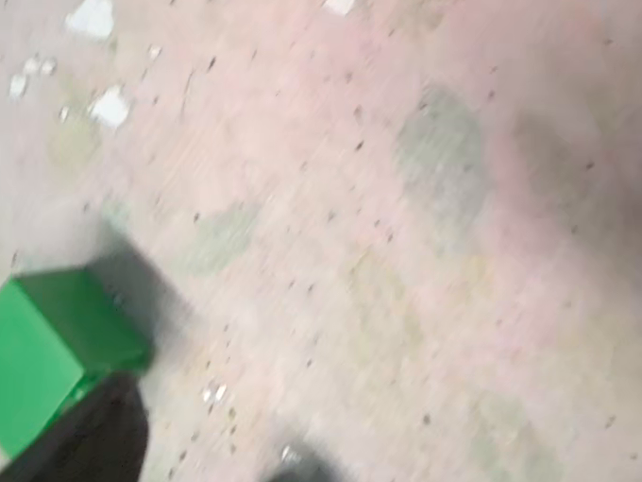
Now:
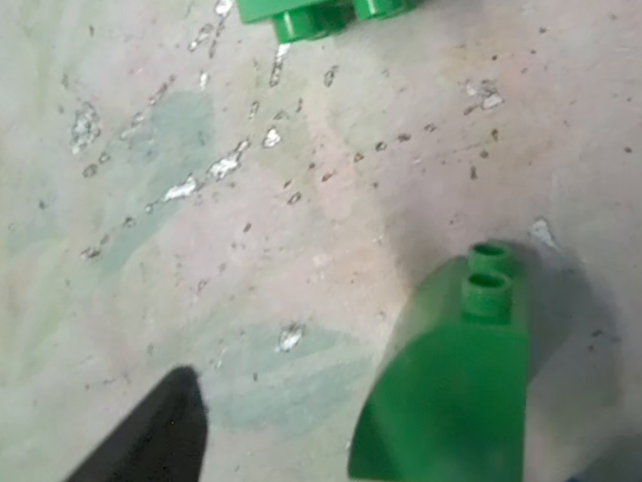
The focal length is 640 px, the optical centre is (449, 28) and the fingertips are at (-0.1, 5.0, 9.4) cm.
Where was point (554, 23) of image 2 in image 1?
[230, 318]
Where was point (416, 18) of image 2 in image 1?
[154, 374]
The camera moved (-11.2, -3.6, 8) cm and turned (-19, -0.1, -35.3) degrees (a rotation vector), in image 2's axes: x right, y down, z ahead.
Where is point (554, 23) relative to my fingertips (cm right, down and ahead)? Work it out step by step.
Same point in image 1: (230, 318)
Lens distortion: small
Corrected for the turn = (230, 318) rotated by (19, 0.1, 35.3) degrees = (183, -65)
Parallax in x = 183 - 554 = -371 px
Pixels from centre = 183 - 449 = -266 px
Depth = (focal length * move right - pixels from centre * move ahead) / parallax = (640 * (-11.2) - (-266) * 8) / (-371) = (-7168 - (-2128)) / (-371) = -5040 / (-371) = 13.6 cm
Right of the camera = (x - centre x) * depth / focal length = (554 - 449) * 13.6 / 640 = 2.2 cm
Down from the camera = (y - centre y) * depth / focal length = (23 - 28) * 13.6 / 640 = -0.1 cm
Offset = (right, down, depth) - fingertips = (2.2, -0.1, 13.6) - (-0.1, 5.0, 9.4) = (2.3, -5.1, 4.2) cm
Would closing now pinch that exact spot? no
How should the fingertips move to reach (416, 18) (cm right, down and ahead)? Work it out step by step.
Same point in image 1: (154, 374)
Lens distortion: small
Corrected for the turn = (154, 374) rotated by (19, 0.1, 35.3) degrees = (99, -63)
Parallax in x = 99 - 416 = -317 px
Pixels from centre = 99 - 449 = -350 px
Depth = (focal length * move right - pixels from centre * move ahead) / parallax = (640 * (-11.2) - (-350) * 8) / (-317) = (-7168 - (-2800)) / (-317) = -4368 / (-317) = 13.8 cm
Right of the camera = (x - centre x) * depth / focal length = (416 - 449) * 13.8 / 640 = -0.7 cm
Down from the camera = (y - centre y) * depth / focal length = (18 - 28) * 13.8 / 640 = -0.2 cm
Offset = (right, down, depth) - fingertips = (-0.7, -0.2, 13.8) - (-0.1, 5.0, 9.4) = (-0.6, -5.2, 4.4) cm
Would closing now pinch that exact spot? no
